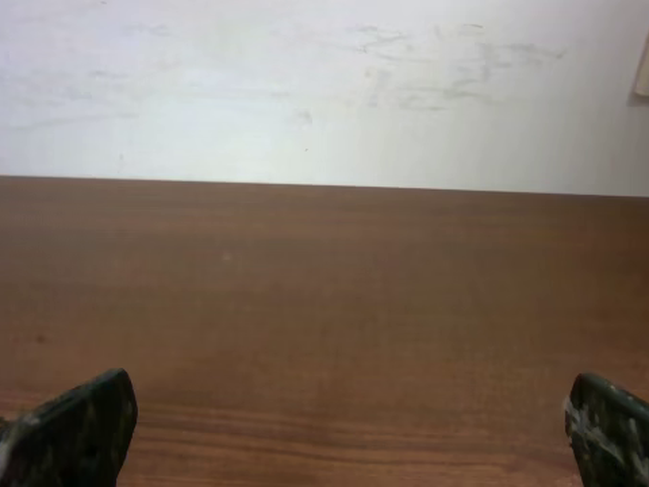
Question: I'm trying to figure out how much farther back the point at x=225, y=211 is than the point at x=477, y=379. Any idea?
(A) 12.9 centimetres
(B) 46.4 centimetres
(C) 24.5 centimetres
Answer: (C) 24.5 centimetres

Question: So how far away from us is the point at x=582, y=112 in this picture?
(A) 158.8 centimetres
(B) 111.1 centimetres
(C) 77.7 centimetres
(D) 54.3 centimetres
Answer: (D) 54.3 centimetres

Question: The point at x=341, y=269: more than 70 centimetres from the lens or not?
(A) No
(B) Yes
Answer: (A) No

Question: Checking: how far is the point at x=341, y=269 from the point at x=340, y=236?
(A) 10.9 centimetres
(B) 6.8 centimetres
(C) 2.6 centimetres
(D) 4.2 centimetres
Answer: (B) 6.8 centimetres

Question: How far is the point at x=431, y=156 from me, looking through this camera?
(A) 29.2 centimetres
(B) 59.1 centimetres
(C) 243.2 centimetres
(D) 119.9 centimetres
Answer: (B) 59.1 centimetres

